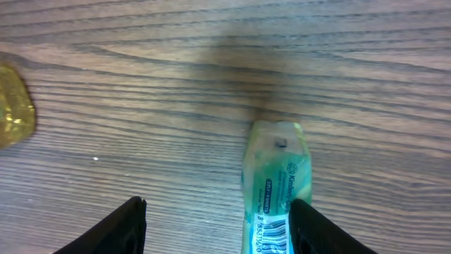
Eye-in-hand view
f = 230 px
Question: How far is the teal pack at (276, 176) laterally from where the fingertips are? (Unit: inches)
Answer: Right: 0.9 in.

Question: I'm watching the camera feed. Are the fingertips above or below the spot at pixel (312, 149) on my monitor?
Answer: Below.

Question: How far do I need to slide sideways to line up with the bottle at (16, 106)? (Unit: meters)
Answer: Left: 0.134 m.

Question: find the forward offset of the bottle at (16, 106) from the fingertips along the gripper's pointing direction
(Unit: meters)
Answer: 0.066 m.

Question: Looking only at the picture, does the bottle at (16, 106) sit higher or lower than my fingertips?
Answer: Higher.

